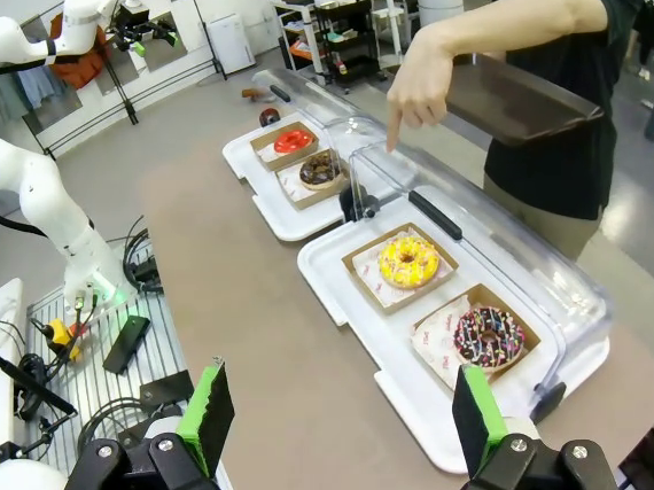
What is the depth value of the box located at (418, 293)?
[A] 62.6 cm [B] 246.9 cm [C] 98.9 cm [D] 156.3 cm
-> [A]
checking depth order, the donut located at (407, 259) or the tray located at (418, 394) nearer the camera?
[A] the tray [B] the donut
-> [A]
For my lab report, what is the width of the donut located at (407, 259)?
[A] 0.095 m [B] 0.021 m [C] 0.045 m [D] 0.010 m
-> [A]
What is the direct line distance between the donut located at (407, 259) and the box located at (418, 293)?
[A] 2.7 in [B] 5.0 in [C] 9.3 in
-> [A]
